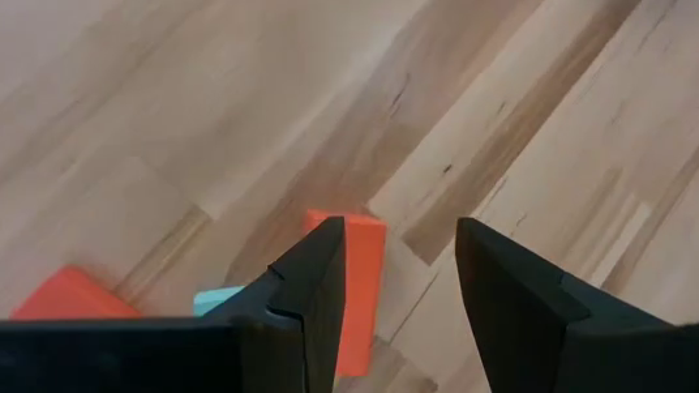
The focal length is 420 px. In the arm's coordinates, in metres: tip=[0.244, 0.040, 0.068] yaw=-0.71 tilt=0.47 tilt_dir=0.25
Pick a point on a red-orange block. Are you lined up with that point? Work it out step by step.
Red-orange block: at (365, 229)
Where the gripper would land: (357, 218)
Offset right in the image ≈ 0.004 m
Offset up in the image ≈ -0.005 m
Image right, in the arm's axes = (cos(yaw), sin(yaw)) = (cos(-0.71), sin(-0.71)) = (0.758, -0.652)
Image up, in the arm's axes = (-sin(yaw), cos(yaw)) = (0.652, 0.758)
Move = offset right * image right + offset up * image up = 0.004 * (0.758, -0.652) + (-0.005) * (0.652, 0.758) = (0.000, -0.006) m
Target = tip + move = (0.244, 0.040) + (0.000, -0.006) = (0.244, 0.034) m
Distance to move = sqrt(0.000^2 + (-0.006)^2) = 0.006 m
Lined up (within 0.02 m)? 0.006 < 0.02, so yes
